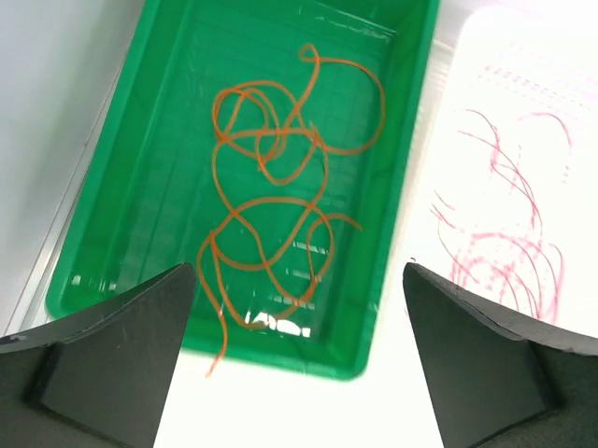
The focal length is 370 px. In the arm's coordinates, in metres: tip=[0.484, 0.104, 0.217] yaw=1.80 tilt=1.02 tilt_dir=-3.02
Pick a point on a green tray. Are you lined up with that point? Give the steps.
Green tray: pixel (150, 204)
Spot straight below the gripper: (263, 275)
Error right in the picture ≈ -0.105 m
Error up in the picture ≈ 0.064 m
Picture right, in the arm's axes = (cos(yaw), sin(yaw)) = (cos(1.80), sin(1.80)) = (-0.227, 0.974)
Picture up, in the arm's axes = (-sin(yaw), cos(yaw)) = (-0.974, -0.227)
Move = error right × picture right + error up × picture up = -0.105 × (-0.227, 0.974) + 0.064 × (-0.974, -0.227) = (-0.039, -0.117) m
Target = tip + move = (0.484, 0.104) + (-0.039, -0.117) = (0.445, -0.013) m
Distance to move = √((-0.039)² + (-0.117)²) = 0.123 m
Lined up (within 0.02 m)? 0.123 ≥ 0.02, so no
